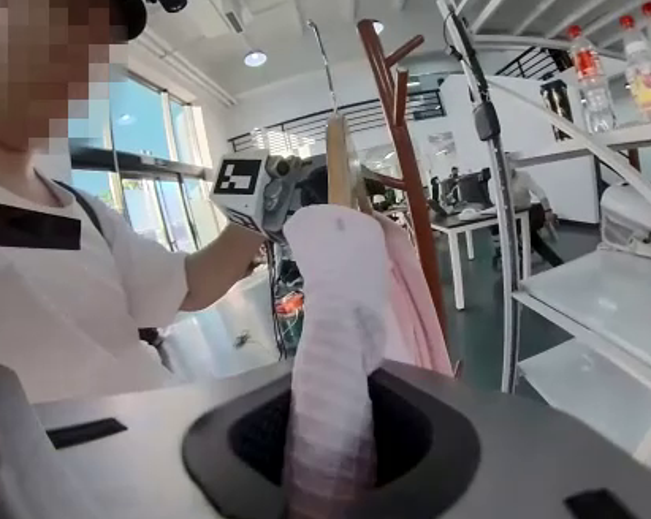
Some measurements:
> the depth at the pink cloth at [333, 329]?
I'd say 8.9 cm.
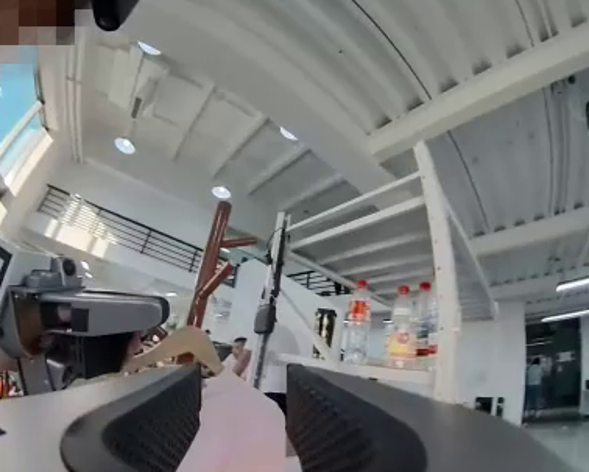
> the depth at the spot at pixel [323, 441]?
I'd say 6.9 cm.
